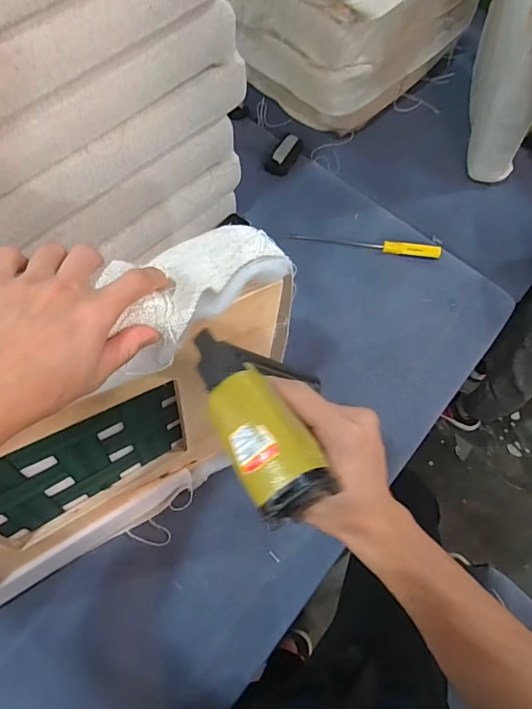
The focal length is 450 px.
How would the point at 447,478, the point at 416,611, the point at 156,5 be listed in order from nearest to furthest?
the point at 416,611, the point at 156,5, the point at 447,478

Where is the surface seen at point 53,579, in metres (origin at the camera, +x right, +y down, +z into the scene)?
(-0.318, 0.336, 0.667)

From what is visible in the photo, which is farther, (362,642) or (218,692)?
(218,692)

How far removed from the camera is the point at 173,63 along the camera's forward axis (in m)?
0.569

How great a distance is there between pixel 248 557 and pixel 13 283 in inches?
21.73

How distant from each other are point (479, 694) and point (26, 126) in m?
0.671

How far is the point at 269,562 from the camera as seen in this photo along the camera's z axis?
2.254ft

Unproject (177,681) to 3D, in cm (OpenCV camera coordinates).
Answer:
(-12.3, 45.5, 62.1)

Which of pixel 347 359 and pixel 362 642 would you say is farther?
pixel 347 359

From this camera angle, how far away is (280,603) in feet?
2.193

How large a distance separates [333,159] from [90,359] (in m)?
0.899

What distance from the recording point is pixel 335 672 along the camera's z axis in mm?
486

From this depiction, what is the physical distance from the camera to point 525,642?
335 mm

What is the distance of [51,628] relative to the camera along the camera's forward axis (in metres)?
0.647

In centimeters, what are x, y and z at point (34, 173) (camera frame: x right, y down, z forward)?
(-27.5, -21.5, 53.0)

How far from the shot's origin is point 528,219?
955 millimetres

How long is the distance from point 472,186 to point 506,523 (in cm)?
113.0

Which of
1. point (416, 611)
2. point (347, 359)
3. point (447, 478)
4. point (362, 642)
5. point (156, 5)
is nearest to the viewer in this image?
point (416, 611)

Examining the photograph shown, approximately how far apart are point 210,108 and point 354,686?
2.483 feet

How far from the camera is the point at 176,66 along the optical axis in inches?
22.57

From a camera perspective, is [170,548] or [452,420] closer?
[170,548]

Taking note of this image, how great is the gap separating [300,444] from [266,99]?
3.416 feet

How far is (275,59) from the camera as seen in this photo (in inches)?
37.23
